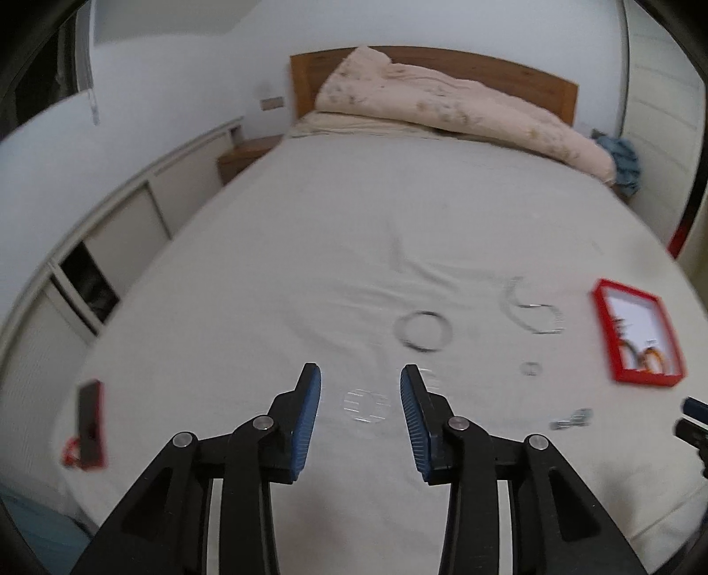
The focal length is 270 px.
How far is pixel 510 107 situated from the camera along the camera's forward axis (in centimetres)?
98.3

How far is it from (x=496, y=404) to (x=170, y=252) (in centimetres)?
74.2

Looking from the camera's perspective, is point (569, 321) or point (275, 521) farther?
point (569, 321)

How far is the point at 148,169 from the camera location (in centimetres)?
87.7

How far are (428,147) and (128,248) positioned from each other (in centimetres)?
139.9

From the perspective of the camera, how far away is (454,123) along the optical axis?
1.011 metres

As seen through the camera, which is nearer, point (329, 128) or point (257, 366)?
point (257, 366)

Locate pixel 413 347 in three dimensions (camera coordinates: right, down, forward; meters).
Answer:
(0.069, 0.061, 0.347)

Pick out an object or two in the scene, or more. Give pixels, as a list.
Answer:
- small hoop (365, 405)

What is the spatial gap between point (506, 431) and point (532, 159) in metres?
1.221

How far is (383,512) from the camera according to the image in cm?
21.0

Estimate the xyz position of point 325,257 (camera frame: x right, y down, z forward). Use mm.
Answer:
(-63, -79, 486)

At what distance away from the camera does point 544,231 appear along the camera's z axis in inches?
21.03

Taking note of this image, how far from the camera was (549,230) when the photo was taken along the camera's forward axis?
535 millimetres

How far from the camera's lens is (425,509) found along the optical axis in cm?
20.9

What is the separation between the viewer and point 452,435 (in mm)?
74

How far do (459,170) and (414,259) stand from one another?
53.9 cm

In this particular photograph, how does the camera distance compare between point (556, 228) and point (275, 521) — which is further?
point (556, 228)
